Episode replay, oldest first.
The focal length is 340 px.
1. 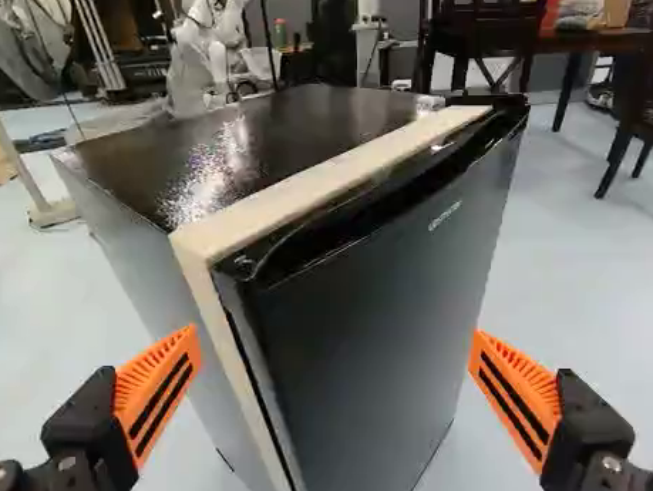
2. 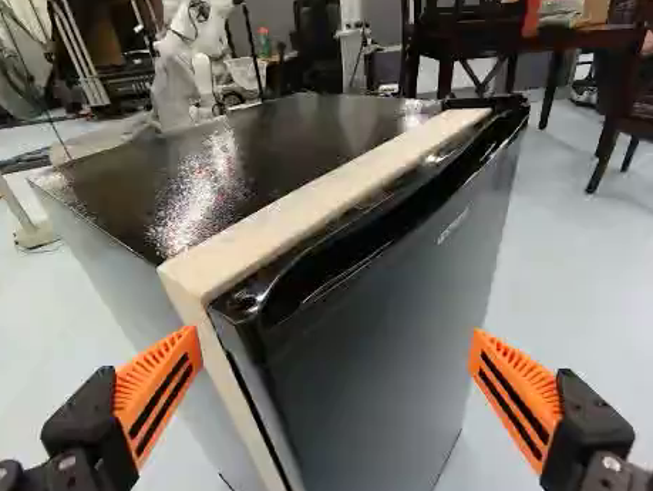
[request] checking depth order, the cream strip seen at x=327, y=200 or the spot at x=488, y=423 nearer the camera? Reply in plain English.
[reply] The cream strip seen at x=327, y=200, by the look of it.
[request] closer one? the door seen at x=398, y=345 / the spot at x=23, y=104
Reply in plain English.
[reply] I'd say the door seen at x=398, y=345.
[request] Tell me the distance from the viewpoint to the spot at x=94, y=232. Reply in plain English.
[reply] I'd estimate 0.29 m.
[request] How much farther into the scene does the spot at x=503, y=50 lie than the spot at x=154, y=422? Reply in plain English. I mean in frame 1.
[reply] Something like 1.67 m.
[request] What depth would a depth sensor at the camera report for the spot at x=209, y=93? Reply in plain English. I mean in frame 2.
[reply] Its depth is about 2.33 m.
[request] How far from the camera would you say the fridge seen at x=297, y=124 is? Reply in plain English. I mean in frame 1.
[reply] Its depth is about 0.45 m.
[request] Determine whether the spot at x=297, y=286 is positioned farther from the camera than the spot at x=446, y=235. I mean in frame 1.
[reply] no
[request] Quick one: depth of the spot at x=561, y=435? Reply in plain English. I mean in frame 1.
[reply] Looks like 0.11 m.
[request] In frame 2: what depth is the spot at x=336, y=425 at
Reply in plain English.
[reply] It's roughly 0.27 m from the lens.
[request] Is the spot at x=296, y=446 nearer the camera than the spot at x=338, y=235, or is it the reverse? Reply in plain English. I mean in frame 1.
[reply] The closer one is the spot at x=338, y=235.
